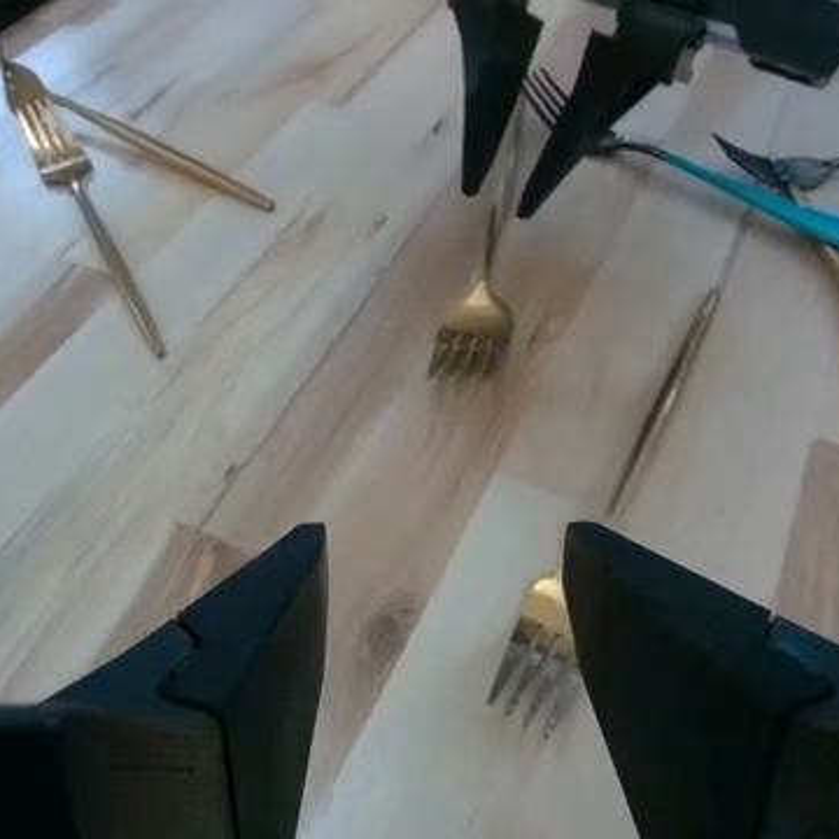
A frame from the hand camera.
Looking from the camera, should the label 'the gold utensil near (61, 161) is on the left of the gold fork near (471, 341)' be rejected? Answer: no
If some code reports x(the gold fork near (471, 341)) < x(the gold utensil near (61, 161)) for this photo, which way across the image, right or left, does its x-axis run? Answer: left
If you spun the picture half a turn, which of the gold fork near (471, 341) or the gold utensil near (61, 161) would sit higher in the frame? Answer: the gold fork
